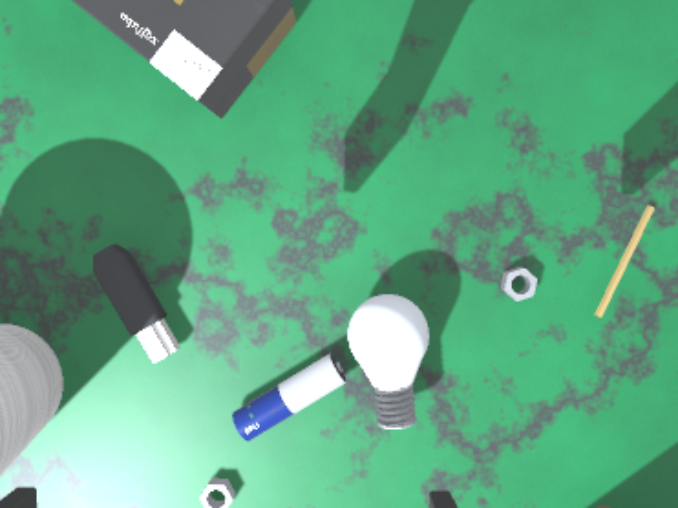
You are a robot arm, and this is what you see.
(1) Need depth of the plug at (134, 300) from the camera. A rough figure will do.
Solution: 249 mm.
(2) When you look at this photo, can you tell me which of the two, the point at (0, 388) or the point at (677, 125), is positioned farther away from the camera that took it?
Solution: The point at (677, 125).
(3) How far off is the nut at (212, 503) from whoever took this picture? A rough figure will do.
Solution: 264 mm.
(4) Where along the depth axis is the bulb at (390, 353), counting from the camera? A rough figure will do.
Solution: 229 mm.
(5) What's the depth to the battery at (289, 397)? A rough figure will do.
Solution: 249 mm.
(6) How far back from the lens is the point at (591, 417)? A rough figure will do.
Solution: 263 mm.
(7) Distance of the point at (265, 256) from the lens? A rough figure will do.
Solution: 260 mm.
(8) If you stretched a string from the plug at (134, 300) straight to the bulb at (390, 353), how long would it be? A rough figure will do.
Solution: 110 mm.
